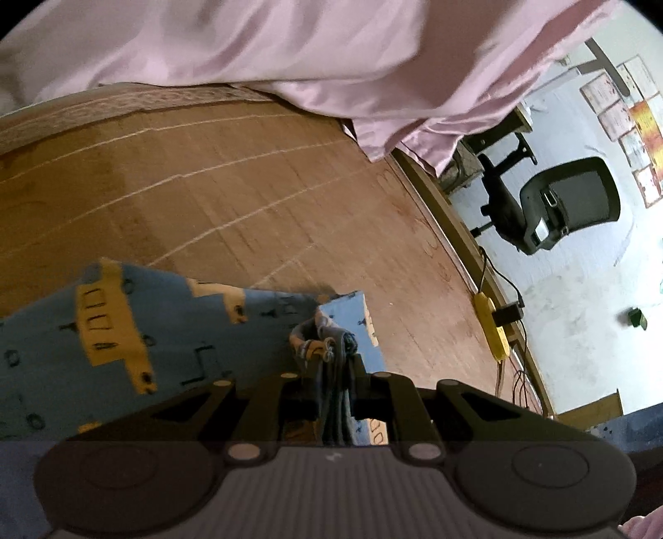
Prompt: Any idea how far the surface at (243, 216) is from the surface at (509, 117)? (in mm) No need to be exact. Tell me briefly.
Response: Approximately 866 mm.

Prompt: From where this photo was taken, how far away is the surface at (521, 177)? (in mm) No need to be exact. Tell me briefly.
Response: The surface at (521, 177) sits about 1641 mm away.

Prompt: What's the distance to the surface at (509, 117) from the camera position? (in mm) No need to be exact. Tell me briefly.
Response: 721 mm.

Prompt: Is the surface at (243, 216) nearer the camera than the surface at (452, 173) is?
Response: Yes

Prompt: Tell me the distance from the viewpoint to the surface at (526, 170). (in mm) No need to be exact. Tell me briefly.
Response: Depth: 1614 mm.

